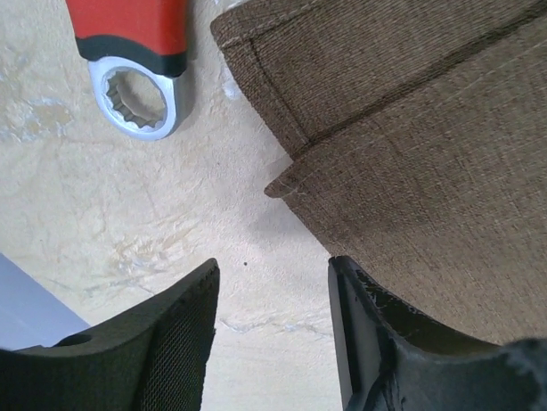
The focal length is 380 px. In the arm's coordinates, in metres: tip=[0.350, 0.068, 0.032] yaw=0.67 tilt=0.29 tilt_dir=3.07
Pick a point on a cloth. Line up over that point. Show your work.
Cloth: at (462, 105)
Where the gripper would land: (292, 230)
Error right in the image ≈ 0.055 m
Error up in the image ≈ 0.063 m
Image right, in the arm's axes = (cos(yaw), sin(yaw)) = (cos(0.67), sin(0.67)) = (0.784, 0.621)
Image up, in the arm's axes = (-sin(yaw), cos(yaw)) = (-0.621, 0.784)
Move = error right × image right + error up × image up = 0.055 × (0.784, 0.621) + 0.063 × (-0.621, 0.784) = (0.004, 0.084) m
Target = tip + move = (0.350, 0.068) + (0.004, 0.084) = (0.354, 0.152) m
Length of the move = √(0.004² + 0.084²) = 0.084 m
Lined up before moving (within 0.02 m)? 0.084 ≥ 0.02, so no
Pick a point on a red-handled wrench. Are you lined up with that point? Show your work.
Red-handled wrench: at (127, 14)
Where the gripper would land: (292, 230)
Error right in the image ≈ -0.042 m
Error up in the image ≈ 0.087 m
Image right, in the arm's axes = (cos(yaw), sin(yaw)) = (cos(0.67), sin(0.67)) = (0.784, 0.621)
Image up, in the arm's axes = (-sin(yaw), cos(yaw)) = (-0.621, 0.784)
Move = error right × image right + error up × image up = -0.042 × (0.784, 0.621) + 0.087 × (-0.621, 0.784) = (-0.087, 0.042) m
Target = tip + move = (0.350, 0.068) + (-0.087, 0.042) = (0.263, 0.110) m
Length of the move = √((-0.087)² + 0.042²) = 0.097 m
Lined up (within 0.02 m)? 0.097 ≥ 0.02, so no
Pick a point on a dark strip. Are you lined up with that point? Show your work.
Dark strip: at (101, 45)
Where the gripper would land: (292, 230)
Error right in the image ≈ -0.054 m
Error up in the image ≈ 0.078 m
Image right, in the arm's axes = (cos(yaw), sin(yaw)) = (cos(0.67), sin(0.67)) = (0.784, 0.621)
Image up, in the arm's axes = (-sin(yaw), cos(yaw)) = (-0.621, 0.784)
Move = error right × image right + error up × image up = -0.054 × (0.784, 0.621) + 0.078 × (-0.621, 0.784) = (-0.091, 0.028) m
Target = tip + move = (0.350, 0.068) + (-0.091, 0.028) = (0.259, 0.096) m
Length of the move = √((-0.091)² + 0.028²) = 0.095 m
Lined up (within 0.02 m)? 0.095 ≥ 0.02, so no
